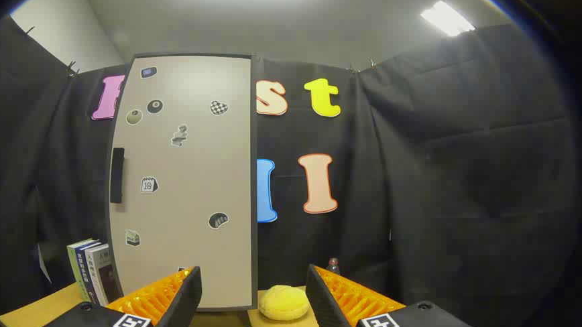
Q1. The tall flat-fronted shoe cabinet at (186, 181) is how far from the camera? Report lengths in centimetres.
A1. around 46.8 cm

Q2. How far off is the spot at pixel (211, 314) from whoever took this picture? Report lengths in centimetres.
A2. around 55.1 cm

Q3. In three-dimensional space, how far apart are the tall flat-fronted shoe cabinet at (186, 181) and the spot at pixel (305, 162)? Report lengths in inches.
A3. around 25.8 in

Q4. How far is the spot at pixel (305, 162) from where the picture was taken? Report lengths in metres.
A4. around 1.043 m

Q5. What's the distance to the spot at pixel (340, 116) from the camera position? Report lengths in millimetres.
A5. around 1161 mm

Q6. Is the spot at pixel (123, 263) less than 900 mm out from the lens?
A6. yes

